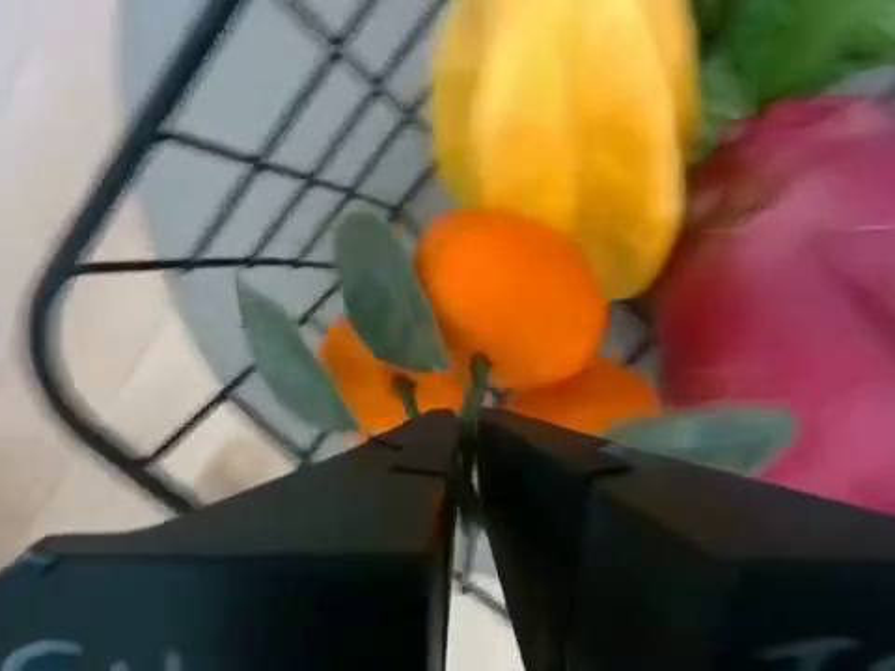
Input: How does the thin stem located at [405, 384] compare with the basket located at [317, 151] in distance from the camera? Pick closer or farther.
A. closer
B. farther
Output: A.
Input: How should the gripper move sideways to get away from the thin stem located at [405, 384]: to the left or to the right?
A. right
B. left
Output: A.
Input: Pick right or left: which side of the basket located at [317, 151] is the gripper on in the image?
A. right
B. left
Output: A.
